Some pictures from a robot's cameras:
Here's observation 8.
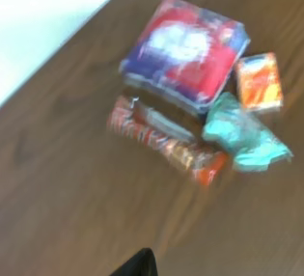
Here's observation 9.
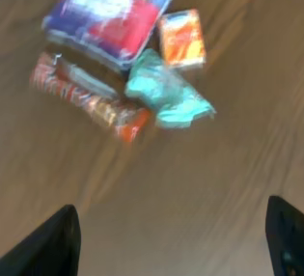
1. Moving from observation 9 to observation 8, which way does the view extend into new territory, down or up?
up
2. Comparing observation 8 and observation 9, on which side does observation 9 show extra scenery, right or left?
right
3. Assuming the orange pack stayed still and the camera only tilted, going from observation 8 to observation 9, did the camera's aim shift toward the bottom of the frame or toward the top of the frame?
toward the bottom of the frame
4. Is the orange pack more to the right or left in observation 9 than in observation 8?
left
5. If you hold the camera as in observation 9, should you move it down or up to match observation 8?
up
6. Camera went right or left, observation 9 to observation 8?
left
